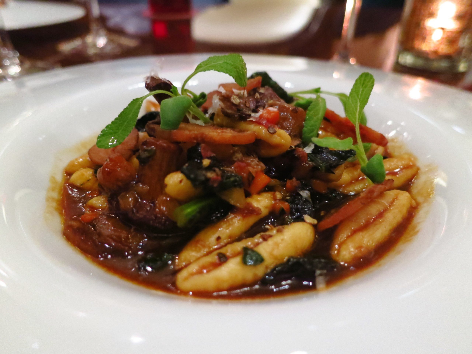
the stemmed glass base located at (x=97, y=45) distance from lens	386 millimeters.
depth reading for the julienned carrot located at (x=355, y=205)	181 millimeters.
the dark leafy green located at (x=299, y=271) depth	166 millimeters.
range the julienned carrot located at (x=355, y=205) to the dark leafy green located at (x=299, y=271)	36 millimeters.
